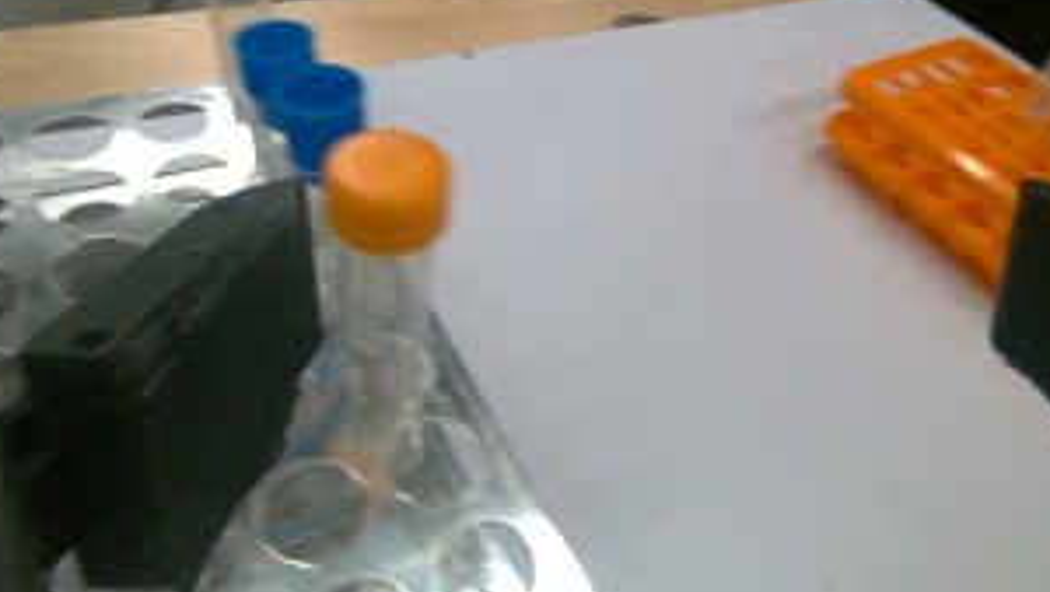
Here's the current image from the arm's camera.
Edge to edge, how wide is the orange cap near (390,173) (m)? No need to be exact. Digits only.
0.02
How far is the blue cap near (316,99) from where the picture was taken (m)? No need to be exact. Digits only.
0.14
Compare the depth of the orange cap near (390,173) and the orange rack. Which is farther?
orange rack
